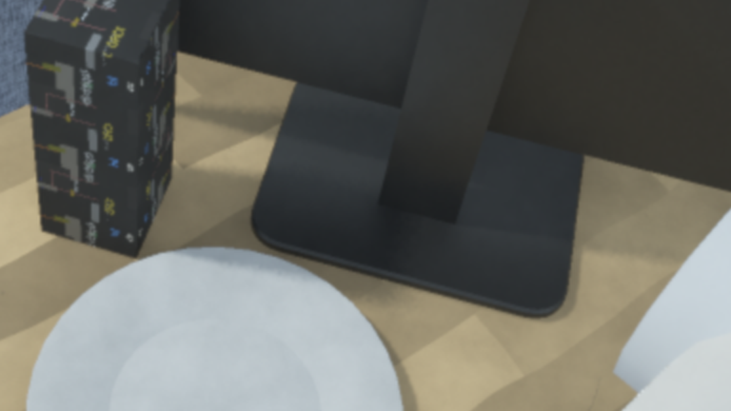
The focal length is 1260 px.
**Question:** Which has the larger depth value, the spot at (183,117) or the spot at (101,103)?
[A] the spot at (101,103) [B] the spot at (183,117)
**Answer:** [B] the spot at (183,117)

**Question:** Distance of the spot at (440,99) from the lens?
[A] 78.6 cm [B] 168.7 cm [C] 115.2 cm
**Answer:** [A] 78.6 cm

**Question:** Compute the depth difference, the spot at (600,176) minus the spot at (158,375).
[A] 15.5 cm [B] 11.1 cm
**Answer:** [A] 15.5 cm

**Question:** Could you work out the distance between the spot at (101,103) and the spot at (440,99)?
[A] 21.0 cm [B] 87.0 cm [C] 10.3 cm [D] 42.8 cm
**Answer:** [A] 21.0 cm

